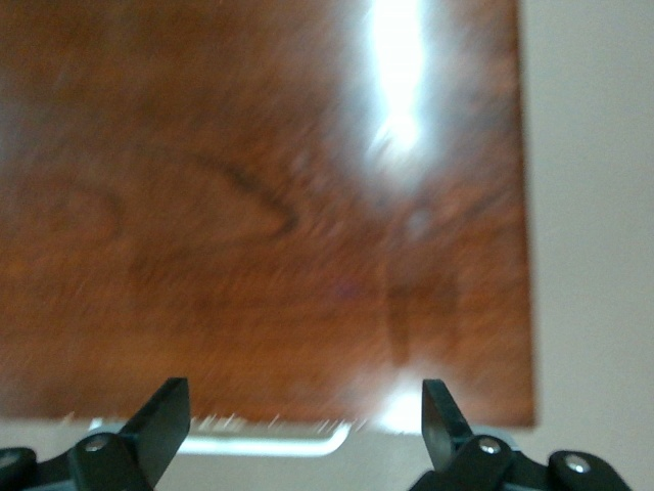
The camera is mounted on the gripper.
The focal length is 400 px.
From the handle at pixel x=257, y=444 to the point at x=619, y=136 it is 28.3 centimeters.
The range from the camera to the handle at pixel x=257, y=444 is 25.9 centimeters.
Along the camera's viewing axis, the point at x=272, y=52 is 20.2 centimeters out.
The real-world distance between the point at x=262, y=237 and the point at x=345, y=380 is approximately 7.9 centimeters.
